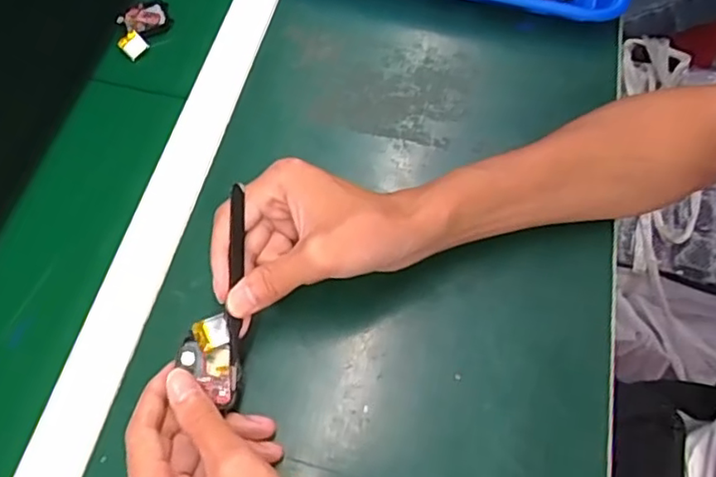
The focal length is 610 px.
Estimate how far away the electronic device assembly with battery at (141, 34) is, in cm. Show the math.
Opposite edges: (118, 48), (165, 2)
Actual span across the line of sight ~ 6.1 cm
Span in the image = sqrt((165 - 118)**2 + (48 - 2)**2) = 66 px
Distance from the camera = focal length * actual span / span in the image = 610 * 6.1 / 66 = 56.4 cm
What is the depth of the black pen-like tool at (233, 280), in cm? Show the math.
Opposite edges: (238, 184), (233, 361)
Actual span across the line of sight ~ 10.6 cm
Span in the image = sqrt((238 - 233)**2 + (361 - 184)**2) = 177 px
Distance from the camera = focal length * actual span / span in the image = 610 * 10.6 / 177 = 36.5 cm
